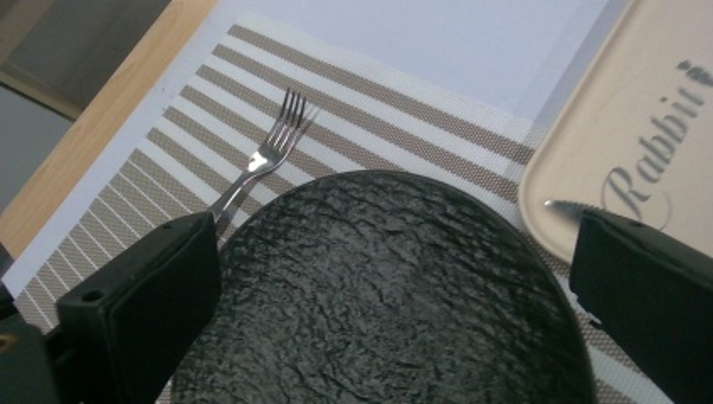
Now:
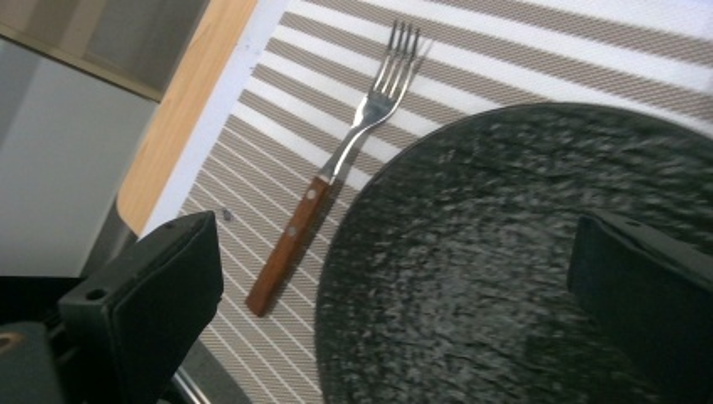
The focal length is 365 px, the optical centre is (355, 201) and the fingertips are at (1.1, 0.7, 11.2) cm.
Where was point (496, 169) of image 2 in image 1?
[349, 221]
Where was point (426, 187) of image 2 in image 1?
[292, 232]
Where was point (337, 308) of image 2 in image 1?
[201, 338]
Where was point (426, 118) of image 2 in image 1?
[305, 172]
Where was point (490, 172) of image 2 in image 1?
[344, 223]
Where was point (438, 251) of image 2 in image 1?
[297, 290]
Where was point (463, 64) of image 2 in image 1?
[340, 131]
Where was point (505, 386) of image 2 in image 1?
out of view
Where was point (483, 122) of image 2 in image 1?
[342, 180]
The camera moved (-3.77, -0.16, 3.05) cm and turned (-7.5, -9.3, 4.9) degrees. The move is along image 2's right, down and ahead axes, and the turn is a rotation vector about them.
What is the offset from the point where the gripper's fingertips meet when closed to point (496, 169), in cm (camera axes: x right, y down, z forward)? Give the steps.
Same point in image 1: (349, 221)
Lens distortion: small
Without the rotation = (349, 221) rotated by (7.5, 9.3, -4.9) degrees = (408, 171)
Parallax in x = 408 - 496 = -88 px
Pixels from centre = 408 - 355 = 53 px
Depth = (focal length * move right - pixels from centre * move ahead) / parallax = (365 * (-3.77) - 53 * 3.05) / (-88) = (-1376.05 - 161.65) / (-88) = -1537.7 / (-88) = 17.5 cm
Right of the camera = (x - centre x) * depth / focal length = (496 - 355) * 17.5 / 365 = 6.8 cm
Down from the camera = (y - centre y) * depth / focal length = (169 - 201) * 17.5 / 365 = -1.5 cm
From the fingertips = (right, down, depth) - fingertips = (6.8, -1.5, 17.5) - (1.1, 0.7, 11.2) = (5.7, -2.2, 6.3) cm
Would the fingertips close on that exact spot? no
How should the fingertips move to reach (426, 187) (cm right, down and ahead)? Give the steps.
Same point in image 1: (292, 232)
Lens distortion: small
Without the rotation = (292, 232) rotated by (7.5, 9.3, -4.9) degrees = (353, 187)
Parallax in x = 353 - 426 = -73 px
Pixels from centre = 353 - 355 = -2 px
Depth = (focal length * move right - pixels from centre * move ahead) / parallax = (365 * (-3.77) - (-2) * 3.05) / (-73) = (-1376.05 - (-6.1)) / (-73) = -1369.95 / (-73) = 18.8 cm
Right of the camera = (x - centre x) * depth / focal length = (426 - 355) * 18.8 / 365 = 3.7 cm
Down from the camera = (y - centre y) * depth / focal length = (187 - 201) * 18.8 / 365 = -0.7 cm
From the fingertips = (right, down, depth) - fingertips = (3.7, -0.7, 18.8) - (1.1, 0.7, 11.2) = (2.6, -1.4, 7.6) cm
Would the fingertips close on that exact spot? no
